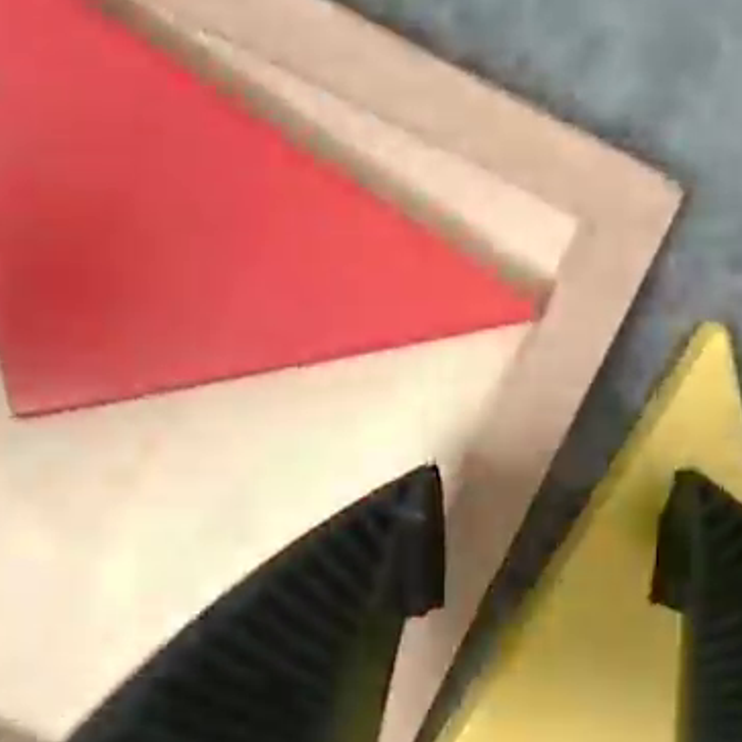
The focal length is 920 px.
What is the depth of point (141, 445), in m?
0.130
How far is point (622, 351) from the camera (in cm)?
13.1
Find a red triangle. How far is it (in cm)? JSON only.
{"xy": [190, 247], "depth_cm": 12.0}
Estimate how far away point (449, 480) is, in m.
0.131
